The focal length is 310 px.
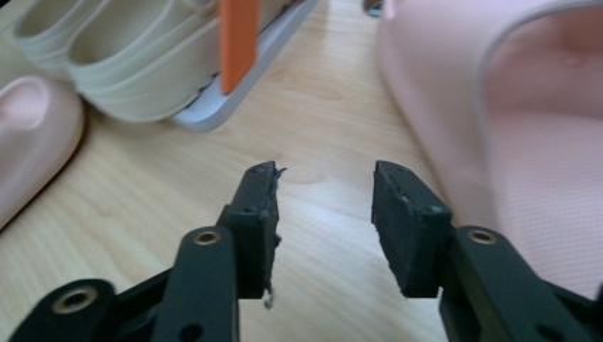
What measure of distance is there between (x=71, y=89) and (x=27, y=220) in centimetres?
10.8

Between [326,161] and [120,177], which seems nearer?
[326,161]

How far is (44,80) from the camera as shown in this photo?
0.242 meters

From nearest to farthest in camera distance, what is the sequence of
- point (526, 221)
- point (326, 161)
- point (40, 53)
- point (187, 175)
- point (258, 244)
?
point (258, 244) < point (526, 221) < point (326, 161) < point (187, 175) < point (40, 53)

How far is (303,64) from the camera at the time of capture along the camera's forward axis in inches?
9.38

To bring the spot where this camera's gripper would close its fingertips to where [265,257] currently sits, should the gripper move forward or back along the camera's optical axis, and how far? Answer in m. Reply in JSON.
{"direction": "back", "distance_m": 0.036}

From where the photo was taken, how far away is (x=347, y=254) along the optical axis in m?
0.161

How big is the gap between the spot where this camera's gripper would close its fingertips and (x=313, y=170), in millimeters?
79

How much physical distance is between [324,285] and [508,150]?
0.120 m

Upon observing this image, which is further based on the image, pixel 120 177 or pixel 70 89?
pixel 70 89

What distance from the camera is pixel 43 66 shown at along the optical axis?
0.252 m

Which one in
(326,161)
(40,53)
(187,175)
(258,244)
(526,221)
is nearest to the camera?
(258,244)

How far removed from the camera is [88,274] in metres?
0.195

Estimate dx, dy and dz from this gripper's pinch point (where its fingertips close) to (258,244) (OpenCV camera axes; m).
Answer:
(-0.019, 0.011, -0.038)

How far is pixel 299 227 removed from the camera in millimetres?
175

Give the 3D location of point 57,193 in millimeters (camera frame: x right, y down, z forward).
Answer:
(-189, 17, 239)

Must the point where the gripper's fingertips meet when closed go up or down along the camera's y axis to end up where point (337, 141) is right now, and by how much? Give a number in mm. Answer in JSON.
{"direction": "up", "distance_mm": 25}

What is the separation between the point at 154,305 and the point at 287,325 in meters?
0.100

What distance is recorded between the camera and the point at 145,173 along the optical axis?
225 millimetres

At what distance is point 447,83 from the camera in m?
0.140

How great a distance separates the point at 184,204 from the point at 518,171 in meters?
0.195

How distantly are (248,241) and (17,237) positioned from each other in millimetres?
250

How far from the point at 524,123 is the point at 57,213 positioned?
1.034 ft

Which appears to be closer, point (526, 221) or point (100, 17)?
point (526, 221)

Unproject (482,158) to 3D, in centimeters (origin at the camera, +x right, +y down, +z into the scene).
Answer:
(7.8, -0.5, 13.2)

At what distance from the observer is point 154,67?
19.8 centimetres

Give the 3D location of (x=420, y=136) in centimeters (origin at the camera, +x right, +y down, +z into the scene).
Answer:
(6.7, -1.9, 17.4)
